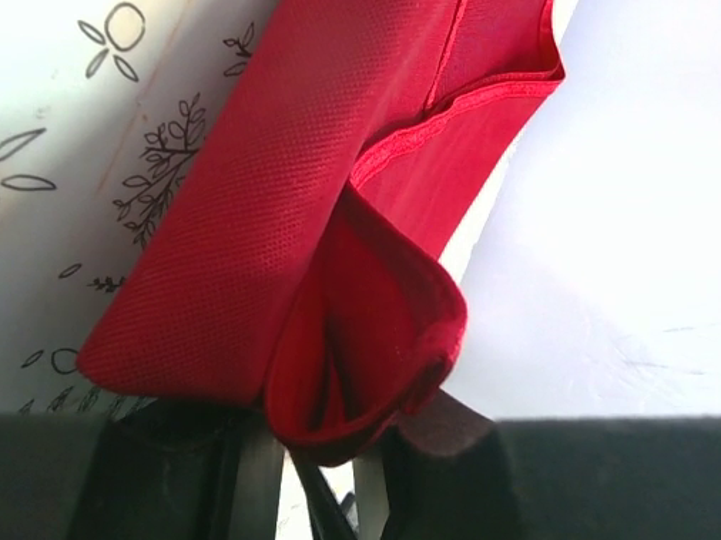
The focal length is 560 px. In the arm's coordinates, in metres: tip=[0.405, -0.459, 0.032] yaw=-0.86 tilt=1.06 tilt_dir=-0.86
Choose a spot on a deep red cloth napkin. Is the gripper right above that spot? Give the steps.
Deep red cloth napkin: at (288, 291)
Going straight down, the gripper lands at: (290, 309)
Offset right in the image ≈ -0.028 m
Offset up in the image ≈ 0.057 m
Image right, in the arm's axes = (cos(yaw), sin(yaw)) = (cos(-0.86), sin(-0.86)) = (0.652, -0.758)
Image up, in the arm's axes = (-sin(yaw), cos(yaw)) = (0.758, 0.652)
Move = offset right × image right + offset up × image up = -0.028 × (0.652, -0.758) + 0.057 × (0.758, 0.652) = (0.025, 0.058) m
Target = tip + move = (0.405, -0.459) + (0.025, 0.058) = (0.430, -0.401) m
Length of the move = √(0.025² + 0.058²) = 0.063 m
Lined up (within 0.02 m)? 0.063 ≥ 0.02, so no
